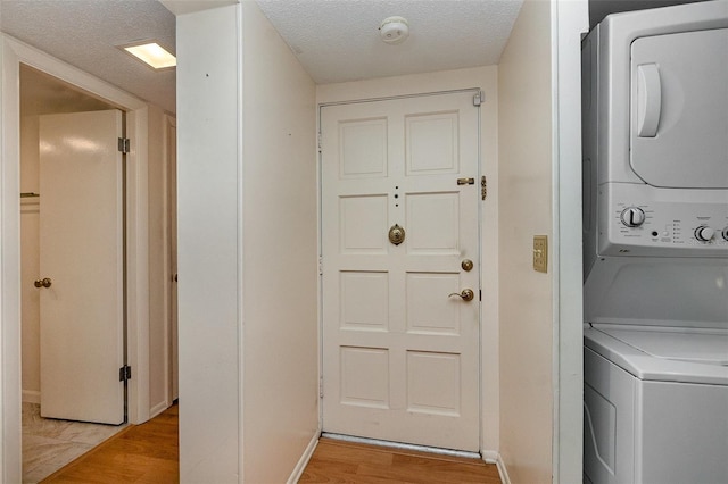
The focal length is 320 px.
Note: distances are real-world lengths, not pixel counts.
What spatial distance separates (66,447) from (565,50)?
325cm

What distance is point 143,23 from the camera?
146 centimetres

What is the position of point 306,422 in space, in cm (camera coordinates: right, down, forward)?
(-33, 105, 186)

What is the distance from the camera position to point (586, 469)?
3.80 ft

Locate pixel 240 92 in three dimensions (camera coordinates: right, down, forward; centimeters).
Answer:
(-48, -58, 123)

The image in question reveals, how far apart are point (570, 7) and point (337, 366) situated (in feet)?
6.74

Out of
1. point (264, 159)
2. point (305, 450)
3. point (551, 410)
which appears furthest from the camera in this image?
point (305, 450)

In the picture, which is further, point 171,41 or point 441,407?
point 441,407

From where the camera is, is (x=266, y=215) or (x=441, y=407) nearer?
(x=266, y=215)

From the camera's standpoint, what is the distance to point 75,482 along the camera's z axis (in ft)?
5.53

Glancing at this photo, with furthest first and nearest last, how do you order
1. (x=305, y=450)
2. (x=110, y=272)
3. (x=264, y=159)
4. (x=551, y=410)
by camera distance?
(x=110, y=272) > (x=305, y=450) > (x=264, y=159) > (x=551, y=410)

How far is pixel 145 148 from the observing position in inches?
88.8

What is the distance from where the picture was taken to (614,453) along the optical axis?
3.26 feet

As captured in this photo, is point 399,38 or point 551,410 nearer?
point 551,410

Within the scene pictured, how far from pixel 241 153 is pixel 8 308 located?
1.40 metres

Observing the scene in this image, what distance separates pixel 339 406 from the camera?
206 cm

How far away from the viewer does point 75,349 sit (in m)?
2.21

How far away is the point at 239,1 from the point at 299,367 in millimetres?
1721

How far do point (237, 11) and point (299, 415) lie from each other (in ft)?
6.34

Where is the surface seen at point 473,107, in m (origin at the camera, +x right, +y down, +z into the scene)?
(0.65, -0.79, 1.88)

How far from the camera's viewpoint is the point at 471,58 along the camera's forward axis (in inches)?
70.0

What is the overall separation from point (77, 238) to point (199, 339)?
1665 millimetres

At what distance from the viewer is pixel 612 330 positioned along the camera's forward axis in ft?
4.12
